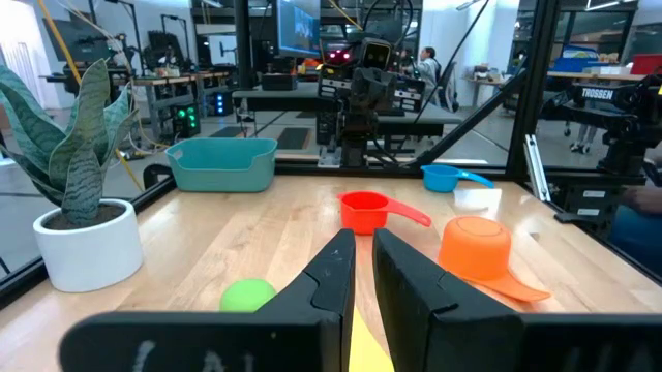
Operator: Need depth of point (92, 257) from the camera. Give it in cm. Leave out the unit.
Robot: 35.8
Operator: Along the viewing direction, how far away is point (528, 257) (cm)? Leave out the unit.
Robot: 44.8
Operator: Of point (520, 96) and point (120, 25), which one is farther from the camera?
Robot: point (120, 25)
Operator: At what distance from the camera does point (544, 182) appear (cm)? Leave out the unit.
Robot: 65.8
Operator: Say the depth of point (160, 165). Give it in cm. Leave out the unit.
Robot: 67.8
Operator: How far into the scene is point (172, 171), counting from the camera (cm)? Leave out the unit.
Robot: 63.7
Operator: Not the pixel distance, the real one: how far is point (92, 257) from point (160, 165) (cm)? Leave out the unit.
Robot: 35.4
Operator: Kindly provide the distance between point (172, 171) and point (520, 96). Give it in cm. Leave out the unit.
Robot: 71.7
